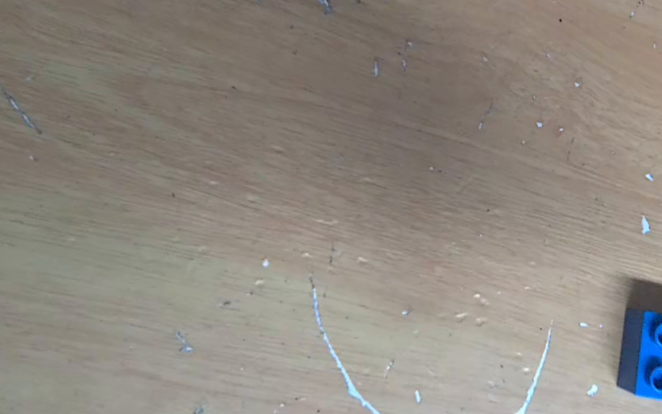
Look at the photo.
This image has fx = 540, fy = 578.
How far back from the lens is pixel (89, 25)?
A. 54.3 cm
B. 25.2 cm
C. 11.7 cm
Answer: B.
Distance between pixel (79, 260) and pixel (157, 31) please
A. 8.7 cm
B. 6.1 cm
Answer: A.
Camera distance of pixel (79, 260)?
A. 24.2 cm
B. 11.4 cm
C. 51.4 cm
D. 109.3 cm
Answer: A.
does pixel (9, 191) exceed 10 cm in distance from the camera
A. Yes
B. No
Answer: A.
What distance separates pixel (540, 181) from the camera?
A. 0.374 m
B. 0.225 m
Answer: B.
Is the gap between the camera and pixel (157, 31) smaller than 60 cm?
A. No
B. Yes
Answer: B.
